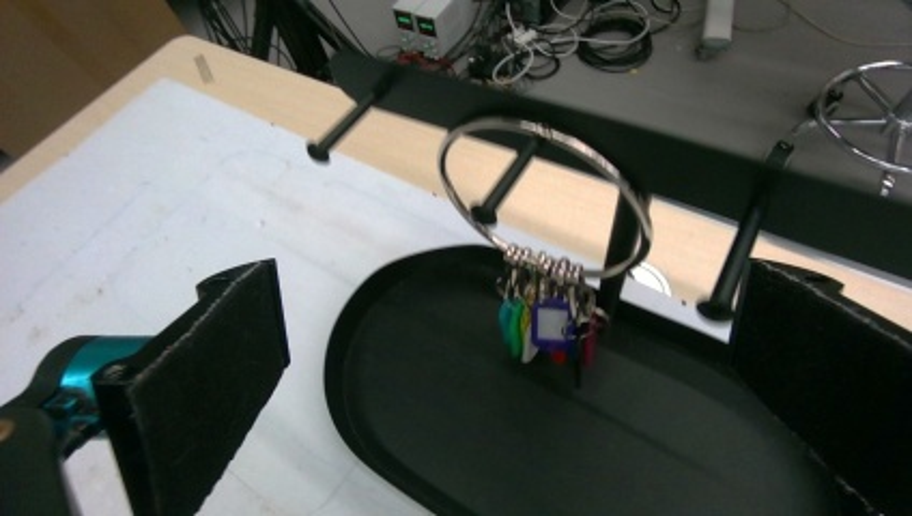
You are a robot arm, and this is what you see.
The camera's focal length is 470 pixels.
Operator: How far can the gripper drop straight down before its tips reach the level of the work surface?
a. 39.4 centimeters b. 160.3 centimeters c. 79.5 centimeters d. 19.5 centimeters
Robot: d.
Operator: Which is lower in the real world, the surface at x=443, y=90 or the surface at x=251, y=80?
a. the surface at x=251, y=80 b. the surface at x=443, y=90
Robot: a.
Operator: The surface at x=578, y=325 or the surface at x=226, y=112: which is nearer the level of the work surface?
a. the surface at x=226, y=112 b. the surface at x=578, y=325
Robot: a.
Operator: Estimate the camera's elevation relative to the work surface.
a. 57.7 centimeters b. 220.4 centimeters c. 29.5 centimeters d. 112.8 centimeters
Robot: c.
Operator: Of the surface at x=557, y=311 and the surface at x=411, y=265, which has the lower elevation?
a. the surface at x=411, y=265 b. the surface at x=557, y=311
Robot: a.
